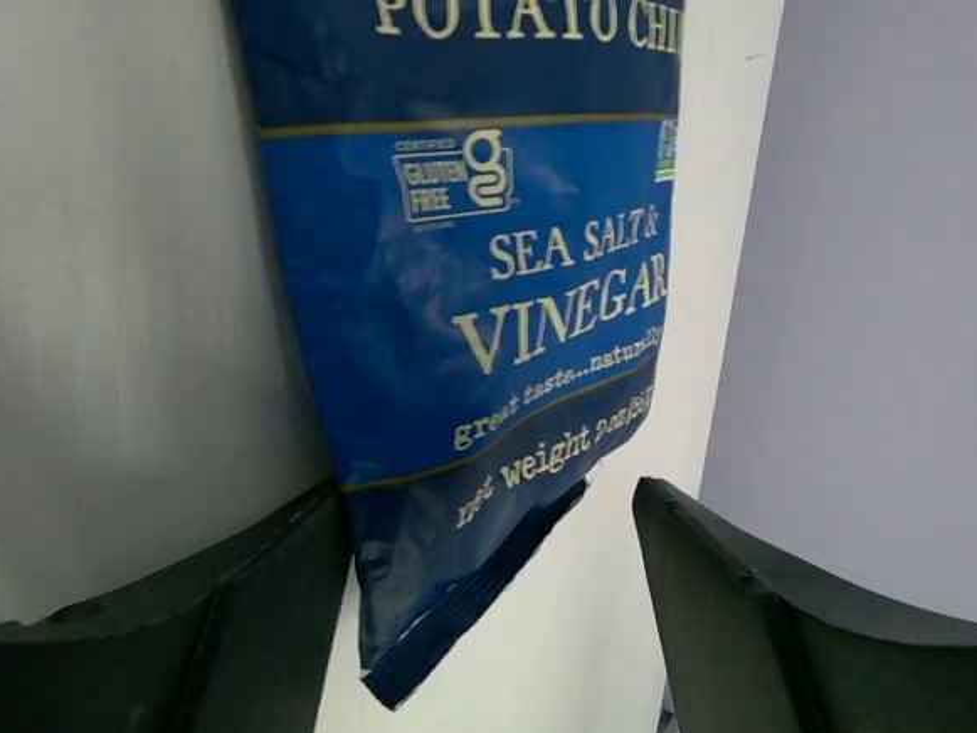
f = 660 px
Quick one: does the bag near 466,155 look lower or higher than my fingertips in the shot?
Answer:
higher
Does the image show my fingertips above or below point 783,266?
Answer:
below
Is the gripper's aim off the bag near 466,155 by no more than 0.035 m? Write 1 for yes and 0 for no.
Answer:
0
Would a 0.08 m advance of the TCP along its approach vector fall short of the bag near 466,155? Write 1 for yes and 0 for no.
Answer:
0
